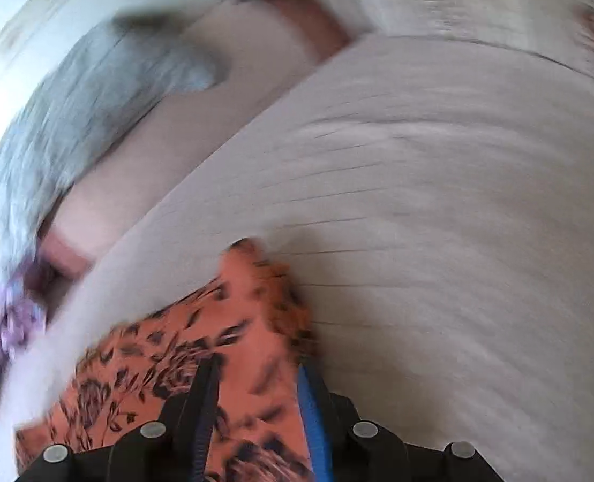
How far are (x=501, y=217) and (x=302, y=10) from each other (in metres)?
0.56

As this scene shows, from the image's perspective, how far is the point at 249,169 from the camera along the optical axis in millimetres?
467

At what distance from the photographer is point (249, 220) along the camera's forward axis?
1.260 feet

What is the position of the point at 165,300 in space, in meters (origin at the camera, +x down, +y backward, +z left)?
(0.071, -0.376, 0.159)

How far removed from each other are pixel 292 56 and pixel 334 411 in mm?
615

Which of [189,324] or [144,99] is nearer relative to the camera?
[189,324]

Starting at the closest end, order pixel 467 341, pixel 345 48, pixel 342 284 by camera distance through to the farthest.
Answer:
pixel 467 341
pixel 342 284
pixel 345 48

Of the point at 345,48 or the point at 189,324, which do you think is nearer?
the point at 189,324

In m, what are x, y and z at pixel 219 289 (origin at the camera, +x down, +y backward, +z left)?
(0.044, -0.296, 0.070)

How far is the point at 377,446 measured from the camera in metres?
0.07

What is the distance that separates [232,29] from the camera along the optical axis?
53.1cm

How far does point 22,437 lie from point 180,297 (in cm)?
35.2

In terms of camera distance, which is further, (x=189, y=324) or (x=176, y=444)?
(x=189, y=324)

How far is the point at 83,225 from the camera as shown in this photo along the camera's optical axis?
0.56m

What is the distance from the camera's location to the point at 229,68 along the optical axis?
532mm

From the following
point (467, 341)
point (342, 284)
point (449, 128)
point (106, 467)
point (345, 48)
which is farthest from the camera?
point (345, 48)

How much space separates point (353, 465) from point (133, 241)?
22.55 inches

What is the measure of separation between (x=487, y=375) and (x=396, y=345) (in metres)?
0.07

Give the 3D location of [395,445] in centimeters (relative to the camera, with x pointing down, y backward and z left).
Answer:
(4.8, -6.7, -2.6)

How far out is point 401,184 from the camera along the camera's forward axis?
29.7 centimetres

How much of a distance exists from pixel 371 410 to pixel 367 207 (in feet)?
0.59

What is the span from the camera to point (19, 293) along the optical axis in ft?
1.65

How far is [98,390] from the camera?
300mm
